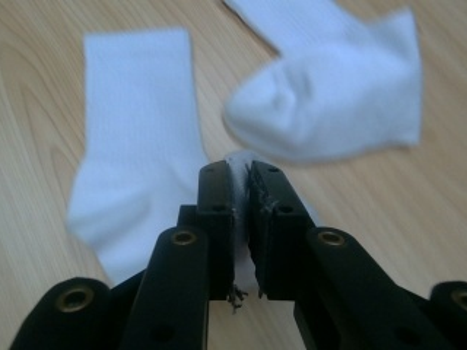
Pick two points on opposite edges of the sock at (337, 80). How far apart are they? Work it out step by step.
True size ≈ 12.2 cm
Endpoints: (247, 80), (421, 80)
Apparent size = 421 - 247 = 174 px
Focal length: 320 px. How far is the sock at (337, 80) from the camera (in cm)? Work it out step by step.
Depth = focal length * true size / apparent size = 320 * 12.2 / 174 = 22.4 cm
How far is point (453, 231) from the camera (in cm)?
19.9
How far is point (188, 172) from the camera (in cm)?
19.4
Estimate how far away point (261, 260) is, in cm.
8.2
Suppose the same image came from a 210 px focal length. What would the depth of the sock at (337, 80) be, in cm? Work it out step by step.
Depth = focal length * true size / apparent size = 210 * 12.2 / 174 = 14.7 cm
